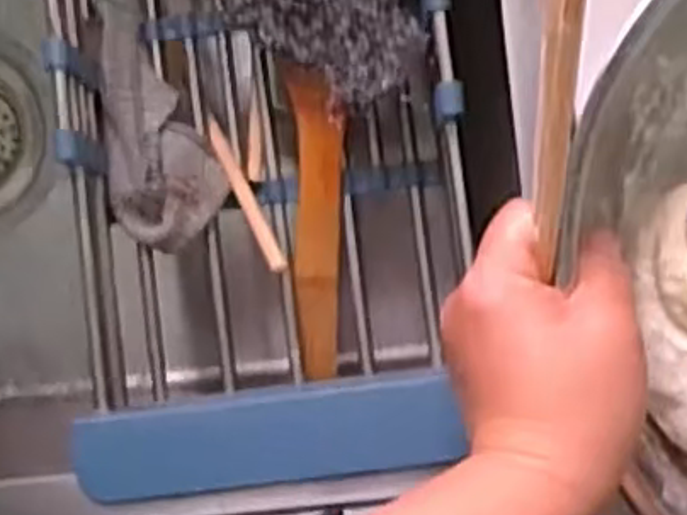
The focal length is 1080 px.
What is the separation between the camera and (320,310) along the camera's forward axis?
1.835ft

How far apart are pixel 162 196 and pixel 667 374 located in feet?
0.851

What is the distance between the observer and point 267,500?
0.473m

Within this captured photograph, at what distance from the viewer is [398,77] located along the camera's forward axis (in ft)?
1.646

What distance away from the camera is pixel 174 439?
1.605 ft

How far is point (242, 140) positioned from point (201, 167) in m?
0.026

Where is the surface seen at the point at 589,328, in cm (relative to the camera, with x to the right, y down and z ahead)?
(8.4, 2.5, 37.6)

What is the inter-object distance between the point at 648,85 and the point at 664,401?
0.129 m

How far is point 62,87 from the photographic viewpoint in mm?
504

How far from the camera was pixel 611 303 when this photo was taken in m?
0.383

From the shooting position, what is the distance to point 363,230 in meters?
0.556

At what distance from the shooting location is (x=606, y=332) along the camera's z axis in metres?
0.376

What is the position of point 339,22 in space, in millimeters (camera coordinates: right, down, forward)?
(-2, -110, 504)

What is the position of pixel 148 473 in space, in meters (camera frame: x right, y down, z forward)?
(-0.088, 0.097, 0.488)

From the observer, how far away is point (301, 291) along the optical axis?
0.556 meters

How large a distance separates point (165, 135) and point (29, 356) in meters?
0.192
